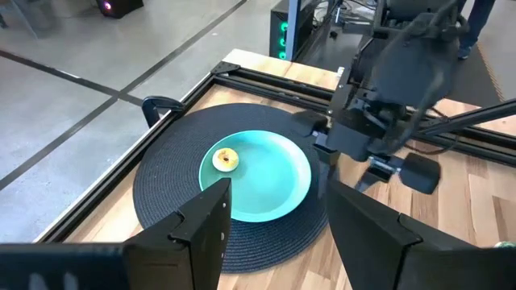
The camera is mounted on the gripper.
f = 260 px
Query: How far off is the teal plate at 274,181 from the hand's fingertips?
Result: 0.382 m.
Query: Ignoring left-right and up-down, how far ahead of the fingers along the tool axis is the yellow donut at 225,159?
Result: 0.371 m.
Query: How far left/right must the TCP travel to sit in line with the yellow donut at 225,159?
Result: 0.079 m left.
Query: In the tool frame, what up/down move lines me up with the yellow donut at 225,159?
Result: 0.141 m down.
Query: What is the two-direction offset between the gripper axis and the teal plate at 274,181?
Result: 0.015 m right, 0.172 m down.
